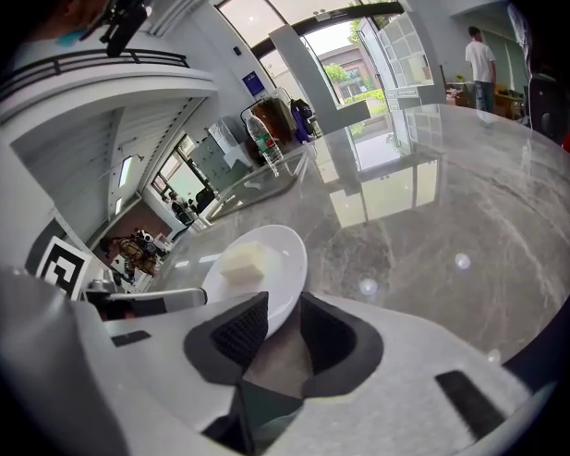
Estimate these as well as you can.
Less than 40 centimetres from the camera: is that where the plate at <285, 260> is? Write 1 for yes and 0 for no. 1
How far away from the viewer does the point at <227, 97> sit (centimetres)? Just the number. 215.0
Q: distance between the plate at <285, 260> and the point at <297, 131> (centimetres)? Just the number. 291.4
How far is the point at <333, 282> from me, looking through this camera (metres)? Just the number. 0.111
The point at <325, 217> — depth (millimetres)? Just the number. 171
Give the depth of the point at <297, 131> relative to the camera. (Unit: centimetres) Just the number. 235.5
